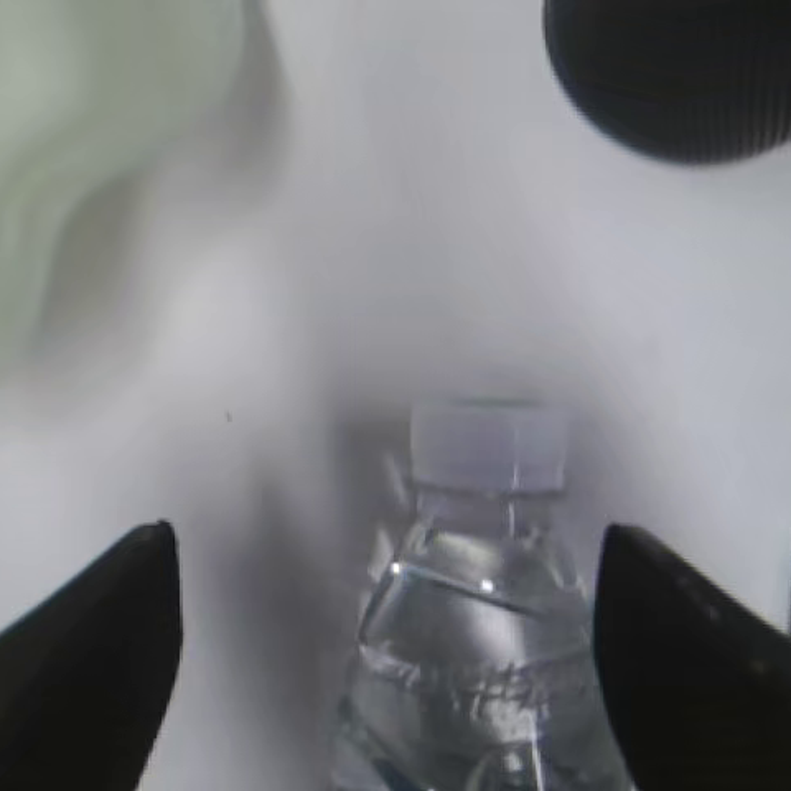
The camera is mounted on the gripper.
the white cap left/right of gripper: right
